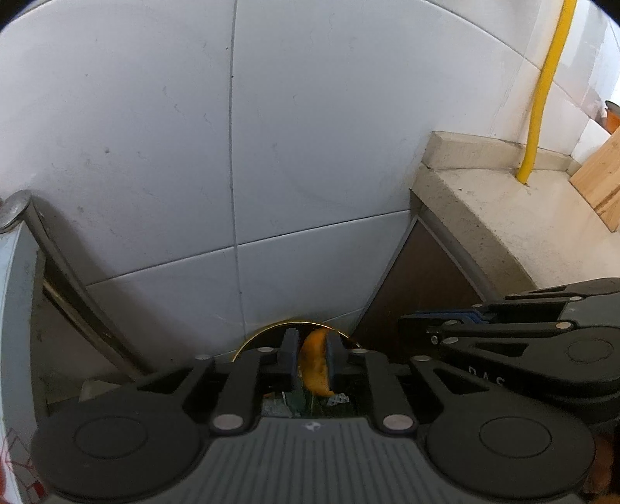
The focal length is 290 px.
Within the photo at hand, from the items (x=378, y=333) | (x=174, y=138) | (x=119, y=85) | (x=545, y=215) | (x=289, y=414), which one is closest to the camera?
(x=119, y=85)

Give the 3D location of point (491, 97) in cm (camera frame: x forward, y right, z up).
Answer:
(23.9, 20.6, 19.7)

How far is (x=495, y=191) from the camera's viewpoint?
0.911 feet

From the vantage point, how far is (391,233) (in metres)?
0.369

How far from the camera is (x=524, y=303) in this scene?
0.121 metres

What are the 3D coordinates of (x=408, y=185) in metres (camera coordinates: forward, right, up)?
(0.306, 0.110, 0.095)

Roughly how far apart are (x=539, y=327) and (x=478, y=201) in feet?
0.687

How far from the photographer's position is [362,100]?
20.0 cm

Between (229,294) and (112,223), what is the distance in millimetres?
166

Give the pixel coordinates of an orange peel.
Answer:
(316, 363)

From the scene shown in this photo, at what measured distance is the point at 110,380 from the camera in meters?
0.341

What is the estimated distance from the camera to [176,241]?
0.766 ft

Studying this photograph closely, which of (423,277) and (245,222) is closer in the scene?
(245,222)

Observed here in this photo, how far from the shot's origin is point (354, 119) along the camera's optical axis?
0.213m

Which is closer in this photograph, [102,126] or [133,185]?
[102,126]

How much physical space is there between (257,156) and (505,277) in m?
0.238

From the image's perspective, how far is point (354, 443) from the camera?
0.170ft

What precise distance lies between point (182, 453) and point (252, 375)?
3.8 centimetres
